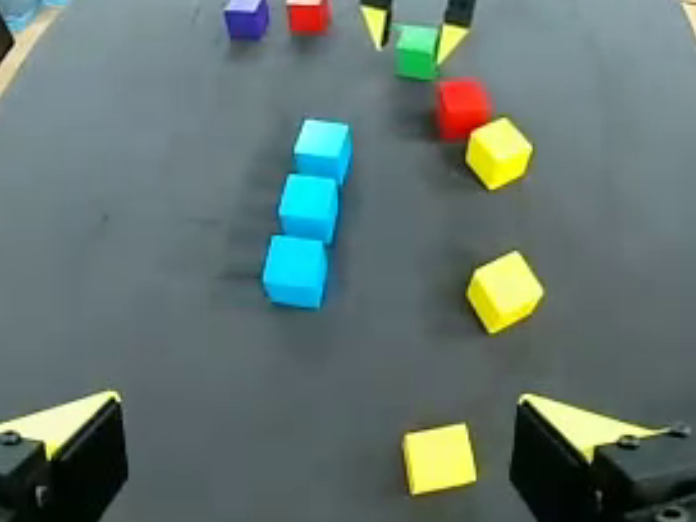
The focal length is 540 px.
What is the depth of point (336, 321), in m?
0.313
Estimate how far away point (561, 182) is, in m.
0.350
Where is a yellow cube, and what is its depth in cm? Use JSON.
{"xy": [505, 290], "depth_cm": 28.0}
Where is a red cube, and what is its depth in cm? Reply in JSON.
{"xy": [464, 111], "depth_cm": 35.7}
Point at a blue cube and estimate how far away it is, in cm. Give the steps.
Location: (295, 269)
Edge pixels: (289, 305), (300, 240)
Size in the image = √((300 − 289)² + (305 − 240)²) = 66 px
Real size ≈ 3.9 cm
Depth = focal length × real size / size in the image = 540 × 3.9 / 66 = 31.9 cm
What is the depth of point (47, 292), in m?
0.340
